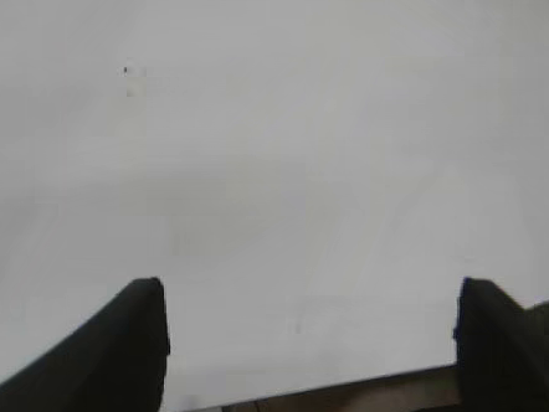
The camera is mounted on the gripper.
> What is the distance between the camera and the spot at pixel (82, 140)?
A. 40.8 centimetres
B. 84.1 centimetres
A
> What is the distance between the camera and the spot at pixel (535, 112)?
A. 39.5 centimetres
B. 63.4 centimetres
A
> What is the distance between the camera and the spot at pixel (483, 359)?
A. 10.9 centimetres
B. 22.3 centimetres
A
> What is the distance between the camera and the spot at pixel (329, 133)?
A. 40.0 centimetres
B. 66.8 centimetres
A
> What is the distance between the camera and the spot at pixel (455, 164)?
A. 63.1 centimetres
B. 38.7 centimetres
B
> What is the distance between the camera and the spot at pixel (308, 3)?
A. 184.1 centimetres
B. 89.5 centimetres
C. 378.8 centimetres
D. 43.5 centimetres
D
